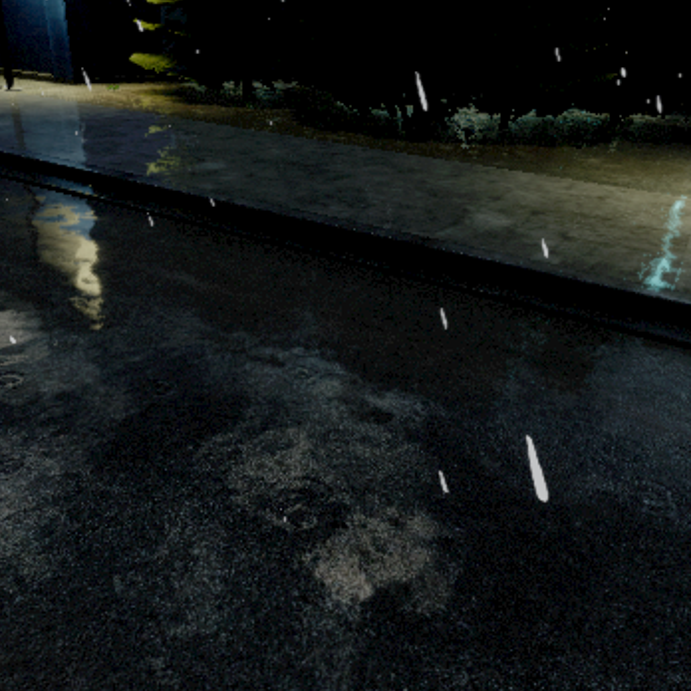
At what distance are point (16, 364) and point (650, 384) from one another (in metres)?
4.96

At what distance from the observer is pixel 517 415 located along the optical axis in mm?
4565

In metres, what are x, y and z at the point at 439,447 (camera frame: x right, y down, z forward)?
(0.63, 0.67, 4.18)

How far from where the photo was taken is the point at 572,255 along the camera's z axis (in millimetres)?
7166

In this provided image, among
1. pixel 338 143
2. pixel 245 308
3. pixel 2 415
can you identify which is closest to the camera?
pixel 2 415

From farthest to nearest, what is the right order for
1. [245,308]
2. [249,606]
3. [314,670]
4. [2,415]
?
[245,308] → [2,415] → [249,606] → [314,670]

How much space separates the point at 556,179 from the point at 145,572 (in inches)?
394

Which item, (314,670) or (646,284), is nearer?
(314,670)

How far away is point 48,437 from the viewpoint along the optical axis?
13.4ft

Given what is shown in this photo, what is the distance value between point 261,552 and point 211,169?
812cm

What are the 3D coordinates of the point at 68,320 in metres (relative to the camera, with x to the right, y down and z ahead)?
(-2.41, -0.22, 5.61)

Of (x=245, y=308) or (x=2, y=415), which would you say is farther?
(x=245, y=308)

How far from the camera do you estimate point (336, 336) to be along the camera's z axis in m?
5.59

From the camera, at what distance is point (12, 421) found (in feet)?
13.9

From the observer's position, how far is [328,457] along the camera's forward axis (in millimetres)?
4028

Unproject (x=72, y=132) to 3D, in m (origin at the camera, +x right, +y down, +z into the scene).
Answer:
(-5.39, -4.25, 12.64)

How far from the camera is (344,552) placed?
332 cm

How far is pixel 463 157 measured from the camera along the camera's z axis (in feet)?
43.8

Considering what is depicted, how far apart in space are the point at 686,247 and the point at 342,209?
4.34m

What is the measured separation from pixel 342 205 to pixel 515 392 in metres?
4.59

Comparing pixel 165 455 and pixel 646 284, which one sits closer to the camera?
pixel 165 455

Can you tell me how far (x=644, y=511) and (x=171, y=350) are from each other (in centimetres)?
362

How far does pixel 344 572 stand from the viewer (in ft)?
10.5
